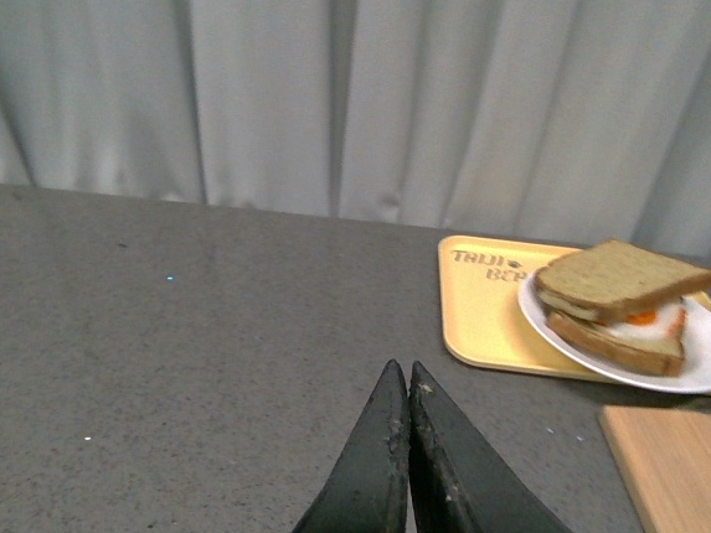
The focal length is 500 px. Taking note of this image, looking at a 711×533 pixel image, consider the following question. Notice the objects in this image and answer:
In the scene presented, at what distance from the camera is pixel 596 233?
0.674 meters

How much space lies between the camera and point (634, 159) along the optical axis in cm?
61.2

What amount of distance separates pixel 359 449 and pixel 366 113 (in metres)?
0.571

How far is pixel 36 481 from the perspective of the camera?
33.5cm

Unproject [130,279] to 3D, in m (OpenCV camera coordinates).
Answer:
(-0.247, 0.014, 0.541)

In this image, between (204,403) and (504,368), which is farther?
(504,368)

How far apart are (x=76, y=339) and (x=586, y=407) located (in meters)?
0.471

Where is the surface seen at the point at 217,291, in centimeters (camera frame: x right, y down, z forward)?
(-14.8, 2.8, 53.2)

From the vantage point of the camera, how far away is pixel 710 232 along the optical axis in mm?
660

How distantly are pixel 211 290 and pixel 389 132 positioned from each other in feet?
0.936

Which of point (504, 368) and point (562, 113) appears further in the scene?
point (562, 113)

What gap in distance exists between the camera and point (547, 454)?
15.30 inches

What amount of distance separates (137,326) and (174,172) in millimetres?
277

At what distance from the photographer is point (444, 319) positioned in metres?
0.506

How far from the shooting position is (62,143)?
2.196ft

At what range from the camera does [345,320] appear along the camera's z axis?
50.8cm

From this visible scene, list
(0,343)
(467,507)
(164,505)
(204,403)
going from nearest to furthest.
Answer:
(467,507), (164,505), (204,403), (0,343)

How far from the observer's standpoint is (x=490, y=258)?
629mm

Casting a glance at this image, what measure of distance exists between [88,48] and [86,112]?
82mm

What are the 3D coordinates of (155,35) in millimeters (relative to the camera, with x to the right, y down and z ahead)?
(-231, -267, 577)

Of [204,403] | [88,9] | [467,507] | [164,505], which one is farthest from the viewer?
[88,9]

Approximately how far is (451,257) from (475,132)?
0.154 m

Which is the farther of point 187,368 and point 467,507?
point 187,368
